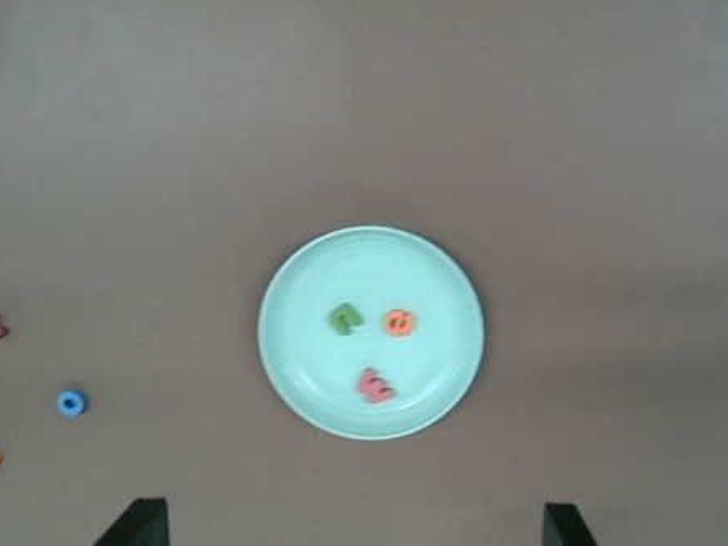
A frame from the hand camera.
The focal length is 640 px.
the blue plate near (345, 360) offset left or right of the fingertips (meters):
0.039 to the left
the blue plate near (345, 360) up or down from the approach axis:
down
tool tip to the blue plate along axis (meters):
0.428
